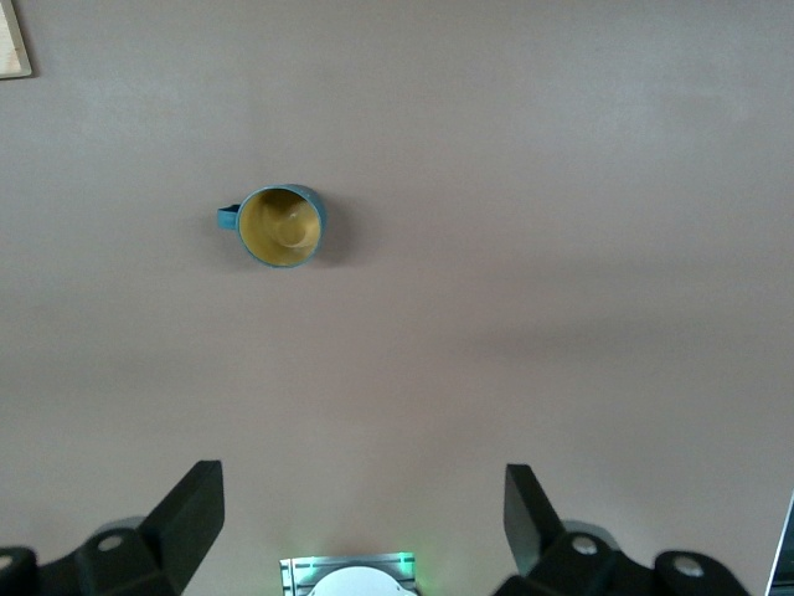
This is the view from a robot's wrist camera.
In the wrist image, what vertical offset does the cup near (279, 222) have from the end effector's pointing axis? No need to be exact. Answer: 10 centimetres up
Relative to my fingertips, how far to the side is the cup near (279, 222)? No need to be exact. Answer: 13 centimetres to the left
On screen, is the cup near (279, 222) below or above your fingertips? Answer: above
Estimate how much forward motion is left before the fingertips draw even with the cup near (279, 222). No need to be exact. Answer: roughly 41 centimetres
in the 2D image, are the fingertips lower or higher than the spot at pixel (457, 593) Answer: higher
